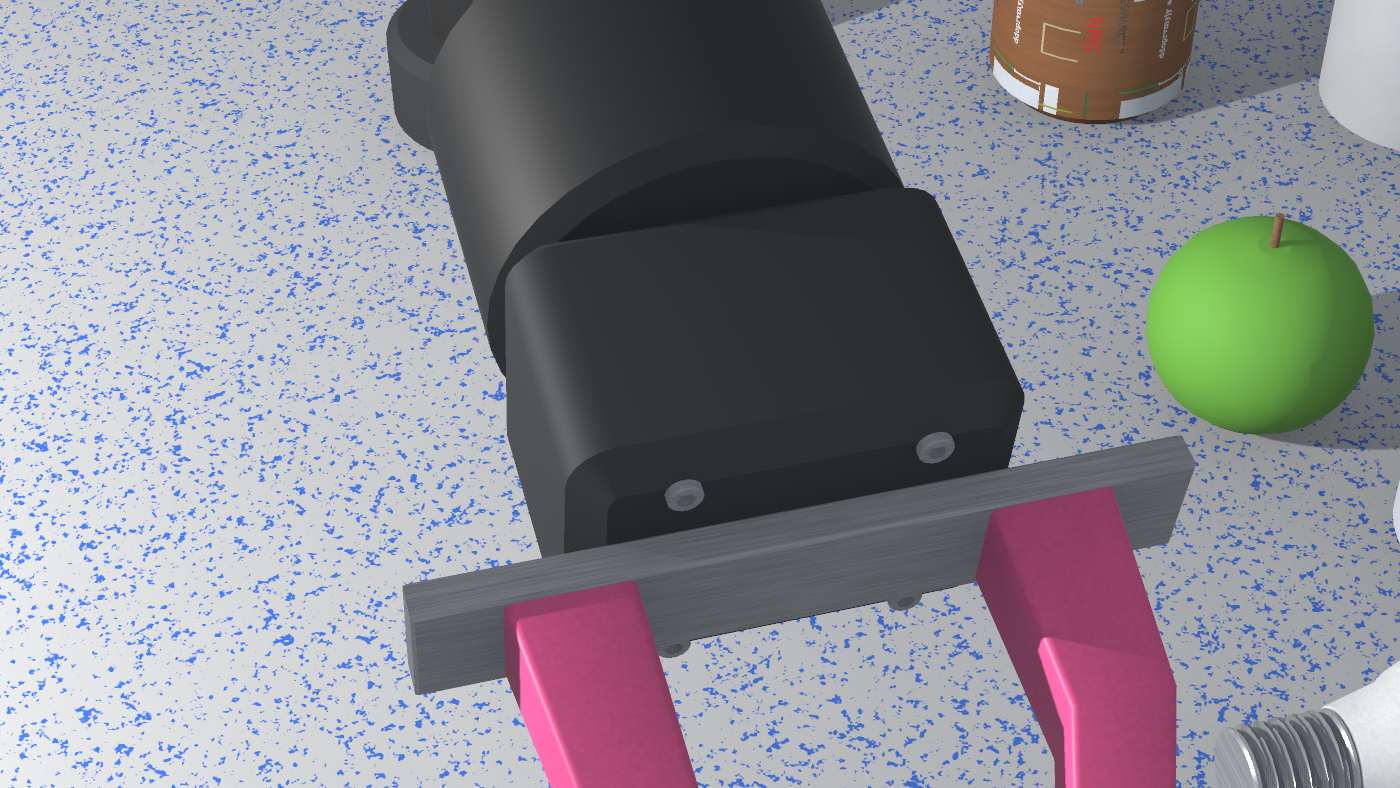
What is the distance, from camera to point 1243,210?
0.755 m

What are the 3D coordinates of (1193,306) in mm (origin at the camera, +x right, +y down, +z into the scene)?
(132, -23, 651)

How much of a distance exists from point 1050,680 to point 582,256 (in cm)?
8.4

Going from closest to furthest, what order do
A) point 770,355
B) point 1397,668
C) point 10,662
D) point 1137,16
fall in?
point 770,355
point 1397,668
point 10,662
point 1137,16

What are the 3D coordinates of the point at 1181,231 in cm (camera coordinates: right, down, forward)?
(14.8, -5.0, 74.8)

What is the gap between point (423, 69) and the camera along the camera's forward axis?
2.488 ft

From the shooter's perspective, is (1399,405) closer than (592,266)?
No

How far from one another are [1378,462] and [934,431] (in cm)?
38.8

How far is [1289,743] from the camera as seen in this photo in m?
0.560

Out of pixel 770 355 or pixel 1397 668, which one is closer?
pixel 770 355

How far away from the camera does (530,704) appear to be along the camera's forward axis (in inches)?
12.14

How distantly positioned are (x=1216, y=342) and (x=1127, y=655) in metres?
0.349

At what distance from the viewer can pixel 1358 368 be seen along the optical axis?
25.82 inches

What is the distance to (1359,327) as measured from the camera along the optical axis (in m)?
0.650

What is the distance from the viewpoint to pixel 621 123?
0.334 meters

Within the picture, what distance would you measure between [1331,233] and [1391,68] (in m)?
0.059

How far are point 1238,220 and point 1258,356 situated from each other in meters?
0.045

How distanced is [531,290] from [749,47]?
0.049 meters

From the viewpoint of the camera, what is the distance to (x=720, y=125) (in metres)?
0.331

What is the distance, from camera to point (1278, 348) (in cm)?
64.2

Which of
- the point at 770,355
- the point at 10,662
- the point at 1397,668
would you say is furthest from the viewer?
the point at 10,662

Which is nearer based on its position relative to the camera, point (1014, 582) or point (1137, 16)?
point (1014, 582)

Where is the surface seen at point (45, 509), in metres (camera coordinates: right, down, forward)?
(-0.179, 0.032, 0.663)
